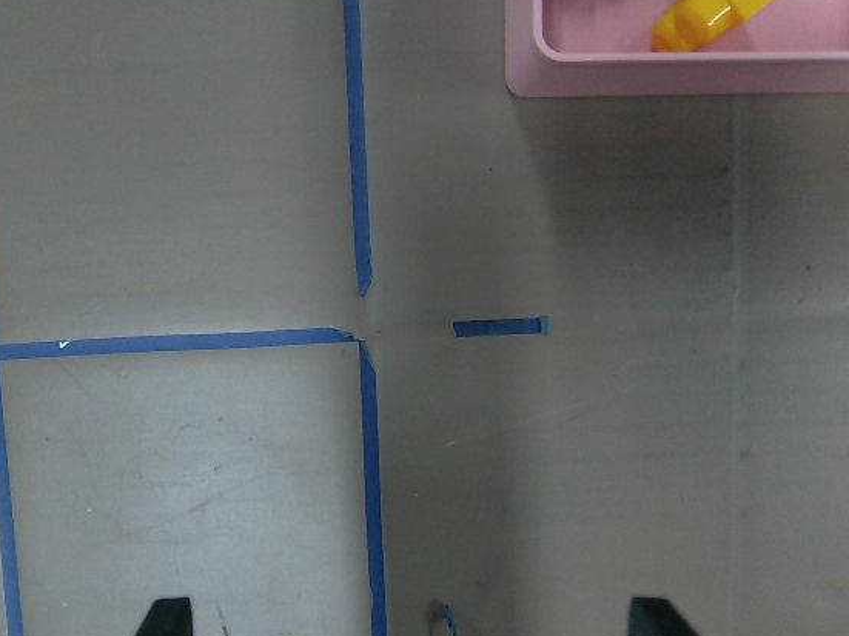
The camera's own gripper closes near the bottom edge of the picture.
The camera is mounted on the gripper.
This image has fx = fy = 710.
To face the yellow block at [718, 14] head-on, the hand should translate 7.3 in right and 8.5 in up.
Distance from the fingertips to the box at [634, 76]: 13.7 in.
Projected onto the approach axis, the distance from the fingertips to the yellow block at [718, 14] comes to 10.3 in.
